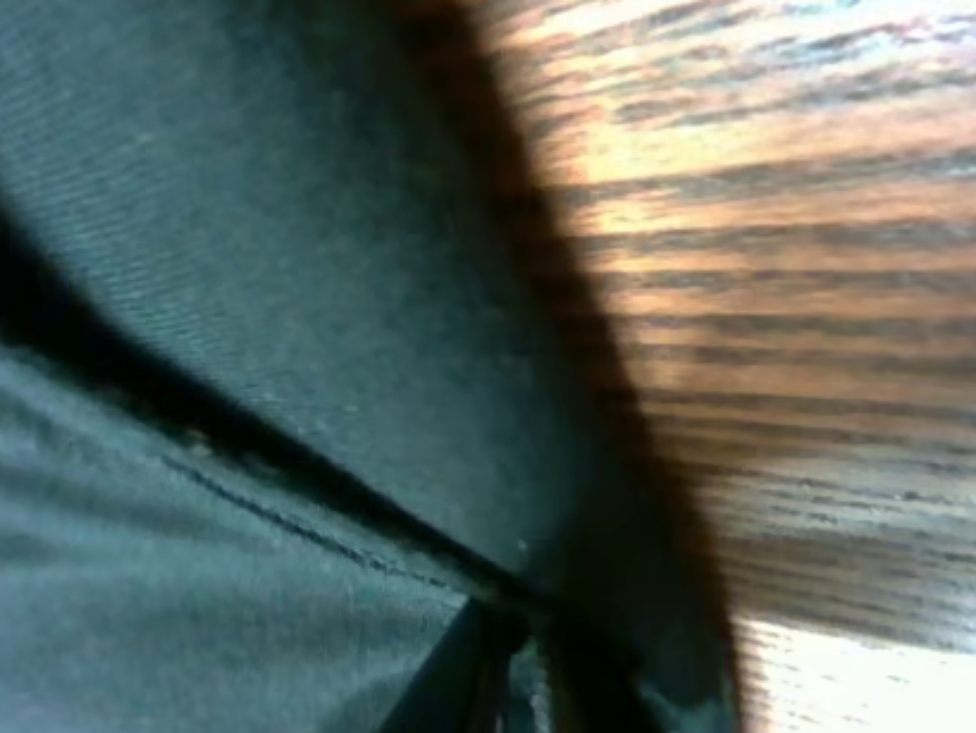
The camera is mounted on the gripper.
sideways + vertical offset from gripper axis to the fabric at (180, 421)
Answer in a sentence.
Translate 4.4cm to the left and 2.2cm up.
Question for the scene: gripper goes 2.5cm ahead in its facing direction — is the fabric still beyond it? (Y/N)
N
